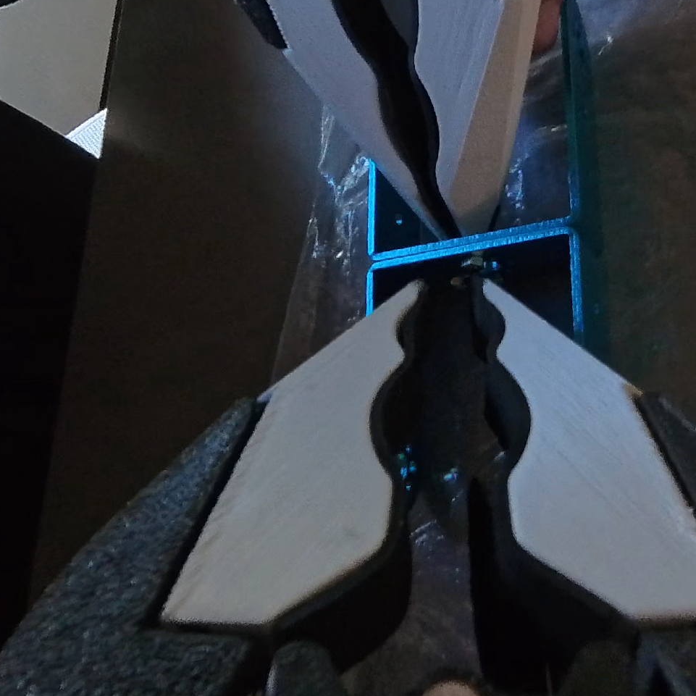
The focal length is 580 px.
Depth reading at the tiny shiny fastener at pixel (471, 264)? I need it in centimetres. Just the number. 14
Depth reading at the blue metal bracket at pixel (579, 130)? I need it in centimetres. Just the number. 13
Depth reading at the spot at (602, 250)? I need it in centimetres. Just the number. 14
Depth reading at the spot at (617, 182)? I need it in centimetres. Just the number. 14
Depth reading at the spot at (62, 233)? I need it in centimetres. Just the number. 31
